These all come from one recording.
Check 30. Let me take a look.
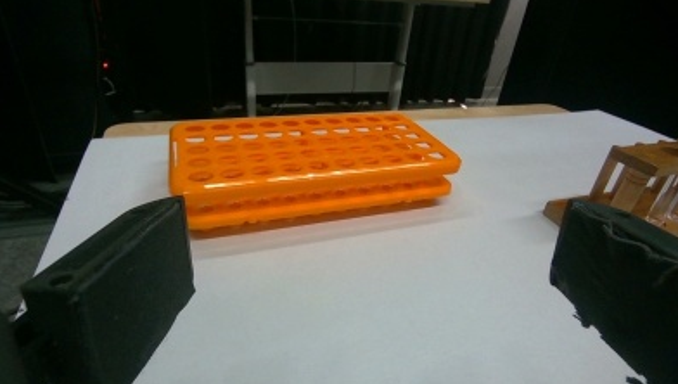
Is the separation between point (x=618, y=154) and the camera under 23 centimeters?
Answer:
No
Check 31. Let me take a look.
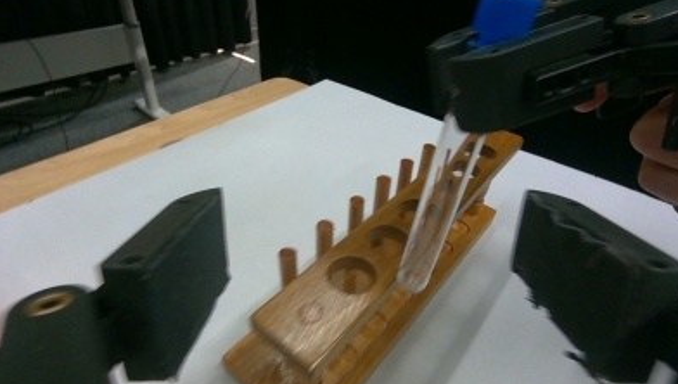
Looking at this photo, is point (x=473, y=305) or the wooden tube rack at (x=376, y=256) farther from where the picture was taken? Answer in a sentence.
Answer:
Point (x=473, y=305) is farther.
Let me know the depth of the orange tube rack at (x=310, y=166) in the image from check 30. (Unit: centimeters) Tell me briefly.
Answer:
Looks like 30.6 centimeters.
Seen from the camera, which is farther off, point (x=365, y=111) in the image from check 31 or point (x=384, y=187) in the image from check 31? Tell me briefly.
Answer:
point (x=365, y=111) in the image from check 31
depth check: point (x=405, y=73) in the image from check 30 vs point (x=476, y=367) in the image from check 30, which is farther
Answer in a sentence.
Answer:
Point (x=405, y=73) in the image from check 30 is the more distant one.
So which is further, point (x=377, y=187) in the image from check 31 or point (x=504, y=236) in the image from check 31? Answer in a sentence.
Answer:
I'd go with point (x=504, y=236) in the image from check 31.
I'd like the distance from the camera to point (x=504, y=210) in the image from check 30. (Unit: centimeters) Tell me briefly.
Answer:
Looks like 36.3 centimeters.
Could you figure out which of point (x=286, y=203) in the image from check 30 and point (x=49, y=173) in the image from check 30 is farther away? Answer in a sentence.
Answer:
The more distant is point (x=49, y=173) in the image from check 30.
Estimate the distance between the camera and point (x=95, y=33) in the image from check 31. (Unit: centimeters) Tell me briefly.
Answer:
142.1 centimeters or so.
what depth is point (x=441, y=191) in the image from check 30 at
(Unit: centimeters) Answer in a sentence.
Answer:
It's 34.4 centimeters away.
